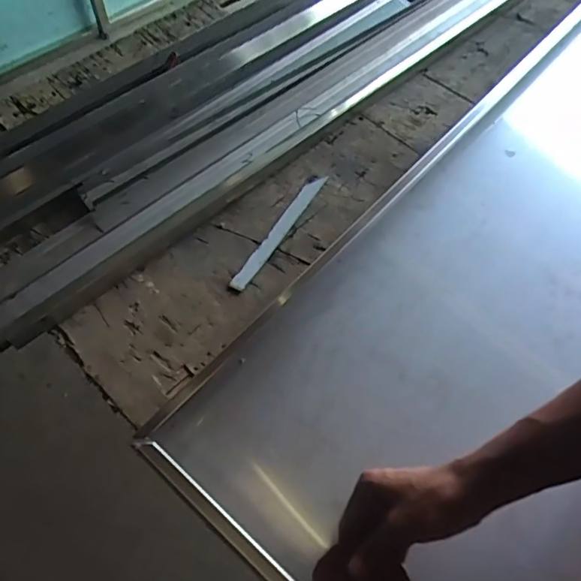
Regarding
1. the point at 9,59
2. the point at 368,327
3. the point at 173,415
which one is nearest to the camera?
the point at 173,415

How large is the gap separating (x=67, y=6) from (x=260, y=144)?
177.9cm

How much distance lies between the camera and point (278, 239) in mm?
679

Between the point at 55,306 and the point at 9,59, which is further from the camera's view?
the point at 9,59

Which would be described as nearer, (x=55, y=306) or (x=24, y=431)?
(x=55, y=306)

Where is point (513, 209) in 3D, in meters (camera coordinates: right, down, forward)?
(0.318, -0.116, 0.734)

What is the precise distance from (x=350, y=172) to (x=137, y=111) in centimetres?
30.8

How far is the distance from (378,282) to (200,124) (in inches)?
13.73

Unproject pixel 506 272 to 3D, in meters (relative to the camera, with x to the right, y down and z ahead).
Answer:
(0.273, -0.022, 0.652)

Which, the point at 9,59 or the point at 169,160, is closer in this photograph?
the point at 169,160

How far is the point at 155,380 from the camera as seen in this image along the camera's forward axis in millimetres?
568

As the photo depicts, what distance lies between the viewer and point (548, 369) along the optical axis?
0.577 metres

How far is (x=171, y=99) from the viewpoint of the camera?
750mm

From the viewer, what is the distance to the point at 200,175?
711 millimetres

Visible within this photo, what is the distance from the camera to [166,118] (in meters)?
0.748

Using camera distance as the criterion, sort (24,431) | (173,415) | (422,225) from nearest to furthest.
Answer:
(173,415) < (422,225) < (24,431)

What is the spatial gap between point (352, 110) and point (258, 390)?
0.470m

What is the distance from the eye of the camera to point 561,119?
1007mm

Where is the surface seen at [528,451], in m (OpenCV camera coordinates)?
(0.188, 0.127, 0.407)

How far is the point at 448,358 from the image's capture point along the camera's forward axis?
590 mm

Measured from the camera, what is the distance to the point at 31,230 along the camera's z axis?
668 millimetres

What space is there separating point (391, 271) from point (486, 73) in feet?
1.453

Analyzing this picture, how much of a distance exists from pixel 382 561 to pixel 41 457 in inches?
48.94
